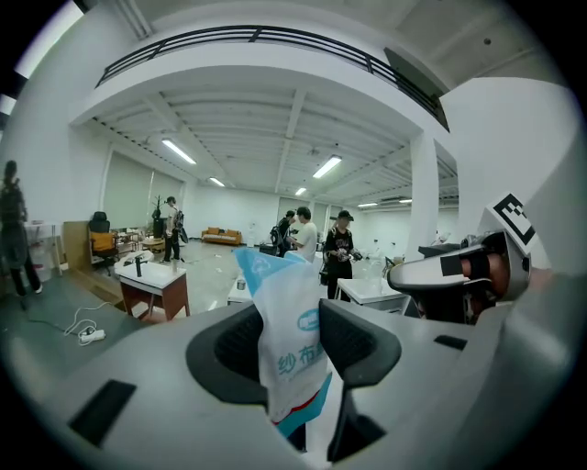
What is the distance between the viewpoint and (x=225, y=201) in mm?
5468

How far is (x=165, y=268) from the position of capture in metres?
1.13

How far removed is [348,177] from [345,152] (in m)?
1.34

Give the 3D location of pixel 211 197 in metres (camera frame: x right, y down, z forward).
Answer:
(-3.420, -1.474, 5.315)

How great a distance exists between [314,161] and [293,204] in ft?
9.18

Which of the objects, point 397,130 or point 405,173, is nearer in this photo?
point 397,130

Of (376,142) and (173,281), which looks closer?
(173,281)

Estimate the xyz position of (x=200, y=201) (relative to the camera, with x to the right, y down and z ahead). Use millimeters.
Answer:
(-3908, -1327, 5224)

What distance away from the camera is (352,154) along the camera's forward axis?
8.792ft

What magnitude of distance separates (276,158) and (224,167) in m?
2.09

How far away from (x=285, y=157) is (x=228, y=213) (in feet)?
12.33

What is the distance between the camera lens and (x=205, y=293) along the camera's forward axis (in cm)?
220.9

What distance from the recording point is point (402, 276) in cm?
11.9

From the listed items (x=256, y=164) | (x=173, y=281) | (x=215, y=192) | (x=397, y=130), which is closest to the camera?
(x=173, y=281)

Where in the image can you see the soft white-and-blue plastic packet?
[274,302]

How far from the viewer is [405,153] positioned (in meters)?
1.93

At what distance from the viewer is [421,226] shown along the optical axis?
1272 mm

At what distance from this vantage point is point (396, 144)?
191.0 centimetres
